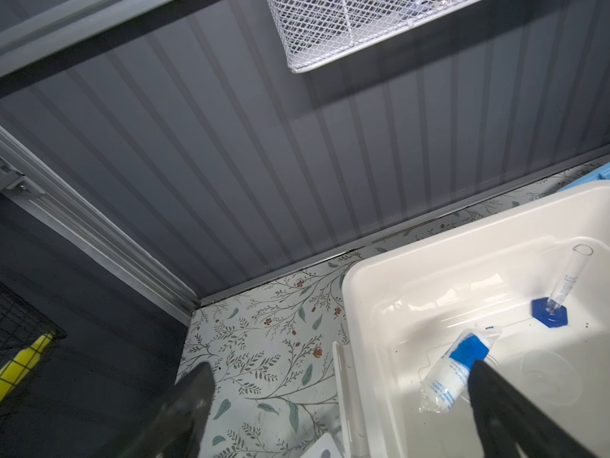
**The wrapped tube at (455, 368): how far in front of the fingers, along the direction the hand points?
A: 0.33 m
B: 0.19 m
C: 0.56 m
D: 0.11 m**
D

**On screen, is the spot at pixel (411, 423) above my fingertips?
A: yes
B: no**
B

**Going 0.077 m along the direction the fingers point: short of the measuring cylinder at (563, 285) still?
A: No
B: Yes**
B

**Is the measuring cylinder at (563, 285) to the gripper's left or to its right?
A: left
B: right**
B

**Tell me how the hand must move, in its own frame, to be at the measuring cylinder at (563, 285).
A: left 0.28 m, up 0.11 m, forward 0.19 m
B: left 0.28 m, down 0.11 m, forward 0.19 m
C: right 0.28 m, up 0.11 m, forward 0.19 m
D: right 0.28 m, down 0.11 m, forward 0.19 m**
D

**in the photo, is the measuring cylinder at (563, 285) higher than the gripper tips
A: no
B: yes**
B

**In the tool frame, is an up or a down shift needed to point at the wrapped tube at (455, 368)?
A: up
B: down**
B

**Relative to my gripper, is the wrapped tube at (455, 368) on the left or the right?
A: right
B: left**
A

